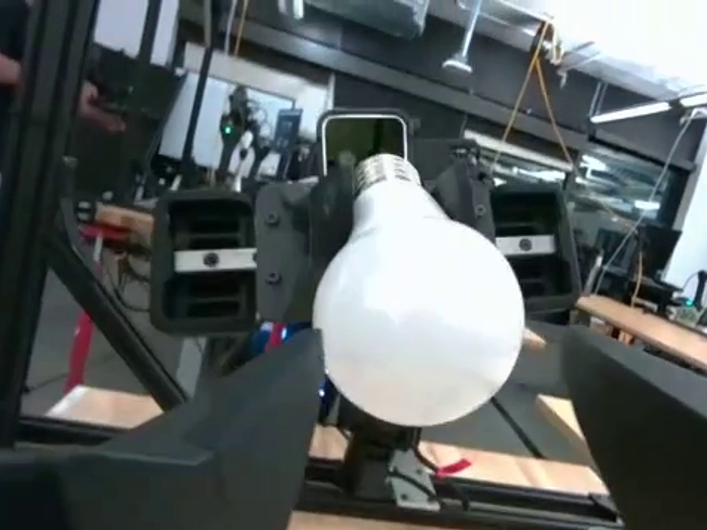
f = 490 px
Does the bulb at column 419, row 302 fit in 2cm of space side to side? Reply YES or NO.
NO
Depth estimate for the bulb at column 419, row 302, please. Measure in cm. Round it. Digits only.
12
